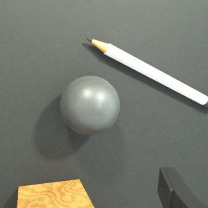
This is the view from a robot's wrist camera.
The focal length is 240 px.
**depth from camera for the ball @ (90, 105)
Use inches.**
5.9 in

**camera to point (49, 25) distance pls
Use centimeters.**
17.8 cm

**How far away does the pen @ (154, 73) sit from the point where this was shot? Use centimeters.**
19.9 cm

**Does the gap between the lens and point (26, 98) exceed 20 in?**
no

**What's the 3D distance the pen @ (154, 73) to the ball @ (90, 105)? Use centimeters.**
7.6 cm

